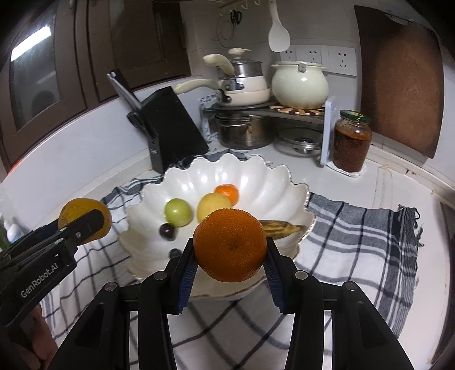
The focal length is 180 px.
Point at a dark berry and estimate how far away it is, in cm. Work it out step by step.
Pixel: (167, 230)
Edge pixels: (159, 228), (176, 236)
Span in the image = √((176 - 159)² + (236 - 228)²) = 19 px
Physical span ≈ 2.9 cm
Depth = focal length × physical span / span in the image = 180 × 2.9 / 19 = 27.5 cm
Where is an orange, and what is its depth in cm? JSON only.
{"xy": [229, 245], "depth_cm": 9.1}
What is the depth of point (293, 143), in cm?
41.4
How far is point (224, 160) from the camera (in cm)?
35.1
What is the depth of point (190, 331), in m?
0.16
